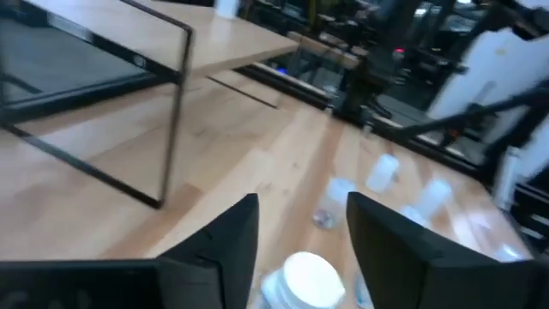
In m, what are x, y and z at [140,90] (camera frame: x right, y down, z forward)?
(-0.244, -0.119, 0.492)

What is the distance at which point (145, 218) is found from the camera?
0.898 feet

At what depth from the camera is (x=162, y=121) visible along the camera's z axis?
43.2cm

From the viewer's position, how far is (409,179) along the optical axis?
56.0 cm

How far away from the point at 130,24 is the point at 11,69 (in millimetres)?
2246

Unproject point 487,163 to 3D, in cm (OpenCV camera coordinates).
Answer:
(52.5, 1.5, 68.6)

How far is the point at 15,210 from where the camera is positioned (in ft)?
0.78

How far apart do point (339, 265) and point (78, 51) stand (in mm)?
2872

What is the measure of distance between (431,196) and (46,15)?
51.7 centimetres

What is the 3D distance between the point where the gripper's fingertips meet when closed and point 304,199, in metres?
0.28

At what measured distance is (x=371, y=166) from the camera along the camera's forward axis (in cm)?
54.9

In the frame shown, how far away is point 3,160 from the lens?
0.27 meters

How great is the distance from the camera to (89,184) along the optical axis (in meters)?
0.29

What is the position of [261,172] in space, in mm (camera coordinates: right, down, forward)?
(-23, 22, 405)

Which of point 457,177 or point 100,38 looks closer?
point 100,38

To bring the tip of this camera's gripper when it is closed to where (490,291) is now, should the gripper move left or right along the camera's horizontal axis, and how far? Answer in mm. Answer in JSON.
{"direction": "right", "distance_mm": 23}

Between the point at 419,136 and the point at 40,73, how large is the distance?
2316 mm

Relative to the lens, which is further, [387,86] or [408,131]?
[408,131]

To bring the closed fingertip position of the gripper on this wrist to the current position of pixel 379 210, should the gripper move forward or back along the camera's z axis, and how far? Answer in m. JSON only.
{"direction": "back", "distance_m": 0.023}

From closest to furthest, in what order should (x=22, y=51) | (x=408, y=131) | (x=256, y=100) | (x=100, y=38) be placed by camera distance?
(x=100, y=38) → (x=256, y=100) → (x=408, y=131) → (x=22, y=51)

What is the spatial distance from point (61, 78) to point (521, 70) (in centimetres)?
360.3

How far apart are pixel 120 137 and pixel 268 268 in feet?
0.84

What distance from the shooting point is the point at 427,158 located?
708mm

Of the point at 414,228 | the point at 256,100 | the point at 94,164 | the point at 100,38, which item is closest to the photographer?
the point at 414,228

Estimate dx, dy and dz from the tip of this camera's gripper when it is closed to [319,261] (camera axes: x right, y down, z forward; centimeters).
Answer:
(1.9, 5.2, 7.9)

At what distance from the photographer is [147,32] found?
10.49 inches
